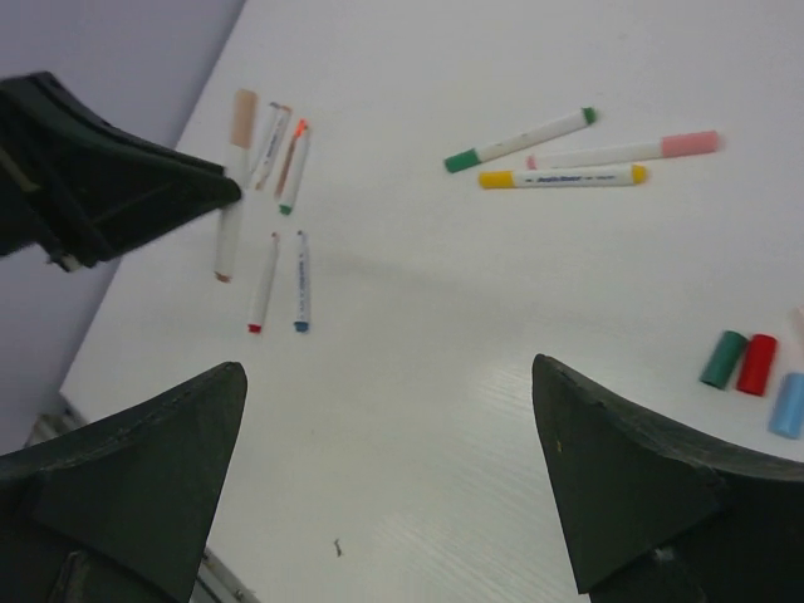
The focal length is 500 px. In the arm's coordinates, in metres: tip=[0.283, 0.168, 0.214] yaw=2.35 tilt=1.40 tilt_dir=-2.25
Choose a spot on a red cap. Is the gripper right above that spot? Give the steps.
Red cap: at (751, 382)
Where the gripper would land: (578, 463)
Offset right in the image ≈ 0.095 m
Offset up in the image ≈ 0.027 m
Image right, in the arm's axes = (cos(yaw), sin(yaw)) = (cos(2.35), sin(2.35)) = (-0.703, 0.711)
Image up, in the arm's axes = (-sin(yaw), cos(yaw)) = (-0.711, -0.703)
Move = offset right × image right + offset up × image up = 0.095 × (-0.703, 0.711) + 0.027 × (-0.711, -0.703) = (-0.086, 0.049) m
Goal = tip + move = (0.283, 0.168) + (-0.086, 0.049) = (0.197, 0.217) m
Length of the move = √((-0.086)² + 0.049²) = 0.099 m
Lined up (within 0.02 m)? 0.099 ≥ 0.02, so no
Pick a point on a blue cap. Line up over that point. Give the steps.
Blue cap: at (783, 426)
Where the gripper would land: (578, 463)
Offset right in the image ≈ 0.101 m
Offset up in the image ≈ 0.004 m
Image right, in the arm's axes = (cos(yaw), sin(yaw)) = (cos(2.35), sin(2.35)) = (-0.703, 0.711)
Image up, in the arm's axes = (-sin(yaw), cos(yaw)) = (-0.711, -0.703)
Move = offset right × image right + offset up × image up = 0.101 × (-0.703, 0.711) + 0.004 × (-0.711, -0.703) = (-0.074, 0.069) m
Goal = tip + move = (0.283, 0.168) + (-0.074, 0.069) = (0.209, 0.237) m
Length of the move = √((-0.074)² + 0.069²) = 0.101 m
Lined up already (within 0.02 m)? 0.101 ≥ 0.02, so no
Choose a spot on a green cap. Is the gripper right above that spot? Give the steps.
Green cap: at (465, 160)
Where the gripper would land: (578, 463)
Offset right in the image ≈ -0.045 m
Offset up in the image ≈ 0.244 m
Image right, in the arm's axes = (cos(yaw), sin(yaw)) = (cos(2.35), sin(2.35)) = (-0.703, 0.711)
Image up, in the arm's axes = (-sin(yaw), cos(yaw)) = (-0.711, -0.703)
Move = offset right × image right + offset up × image up = -0.045 × (-0.703, 0.711) + 0.244 × (-0.711, -0.703) = (-0.142, -0.204) m
Goal = tip + move = (0.283, 0.168) + (-0.142, -0.204) = (0.141, -0.036) m
Length of the move = √((-0.142)² + (-0.204)²) = 0.249 m
Lined up (within 0.02 m)? 0.249 ≥ 0.02, so no
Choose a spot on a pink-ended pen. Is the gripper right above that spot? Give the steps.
Pink-ended pen: at (699, 143)
Where the gripper would land: (578, 463)
Offset right in the image ≈ 0.111 m
Offset up in the image ≈ 0.175 m
Image right, in the arm's axes = (cos(yaw), sin(yaw)) = (cos(2.35), sin(2.35)) = (-0.703, 0.711)
Image up, in the arm's axes = (-sin(yaw), cos(yaw)) = (-0.711, -0.703)
Move = offset right × image right + offset up × image up = 0.111 × (-0.703, 0.711) + 0.175 × (-0.711, -0.703) = (-0.202, -0.044) m
Goal = tip + move = (0.283, 0.168) + (-0.202, -0.044) = (0.081, 0.124) m
Length of the move = √((-0.202)² + (-0.044)²) = 0.207 m
Lined up (within 0.02 m)? 0.207 ≥ 0.02, so no
